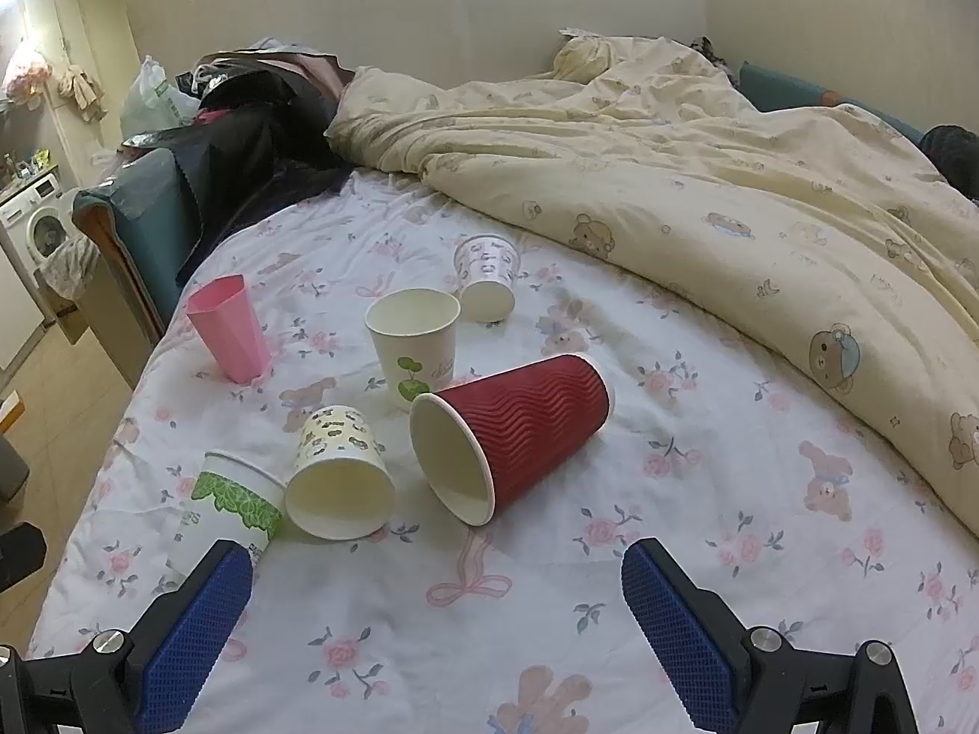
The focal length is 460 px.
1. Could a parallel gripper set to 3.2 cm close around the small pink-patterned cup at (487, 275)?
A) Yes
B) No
B)
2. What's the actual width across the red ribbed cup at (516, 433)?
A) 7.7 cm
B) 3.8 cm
A)
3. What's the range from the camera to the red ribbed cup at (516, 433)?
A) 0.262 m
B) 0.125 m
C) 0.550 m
A)
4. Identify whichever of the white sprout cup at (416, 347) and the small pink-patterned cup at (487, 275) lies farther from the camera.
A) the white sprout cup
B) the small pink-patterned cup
B)
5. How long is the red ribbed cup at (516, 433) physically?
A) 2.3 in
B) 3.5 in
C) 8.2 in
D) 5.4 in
D)
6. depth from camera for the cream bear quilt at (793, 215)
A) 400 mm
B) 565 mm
A)
